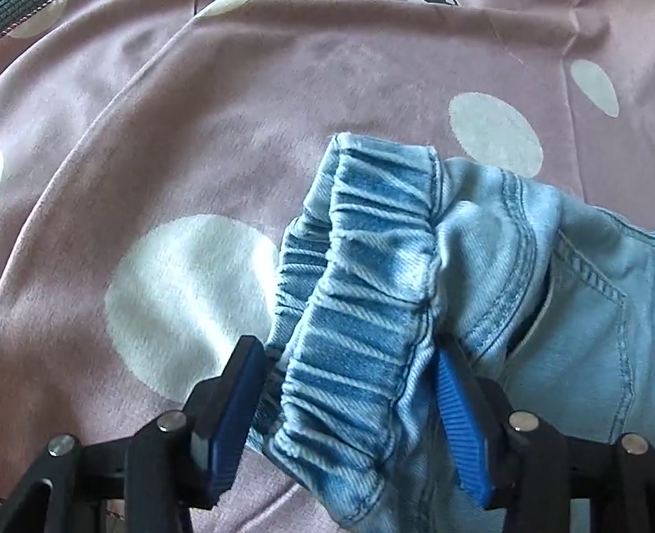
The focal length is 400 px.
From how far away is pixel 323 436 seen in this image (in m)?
0.093

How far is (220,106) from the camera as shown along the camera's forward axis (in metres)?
0.162

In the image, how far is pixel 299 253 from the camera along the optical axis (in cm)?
12.5

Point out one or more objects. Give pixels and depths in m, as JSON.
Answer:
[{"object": "gathered elastic waistband", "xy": [361, 302], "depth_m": 0.102}]

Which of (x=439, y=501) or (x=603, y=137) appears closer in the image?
(x=439, y=501)

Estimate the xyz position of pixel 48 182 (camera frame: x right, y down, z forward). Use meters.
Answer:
(-0.114, -0.032, 0.129)

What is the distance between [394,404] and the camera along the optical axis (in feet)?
0.324

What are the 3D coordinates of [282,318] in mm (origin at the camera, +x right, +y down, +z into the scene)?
(-14, 16, 122)

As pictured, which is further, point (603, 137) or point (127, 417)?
point (603, 137)

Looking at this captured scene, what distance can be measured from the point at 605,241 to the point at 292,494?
18.4cm

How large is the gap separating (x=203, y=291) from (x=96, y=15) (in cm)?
18.1

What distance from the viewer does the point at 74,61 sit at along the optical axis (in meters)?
0.155

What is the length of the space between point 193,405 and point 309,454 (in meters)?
0.032

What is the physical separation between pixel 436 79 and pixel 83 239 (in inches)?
8.16

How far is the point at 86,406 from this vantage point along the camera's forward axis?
0.108 metres

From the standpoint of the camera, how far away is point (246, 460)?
0.122 m

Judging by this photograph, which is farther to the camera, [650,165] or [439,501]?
[650,165]

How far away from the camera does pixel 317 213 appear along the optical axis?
0.402 ft
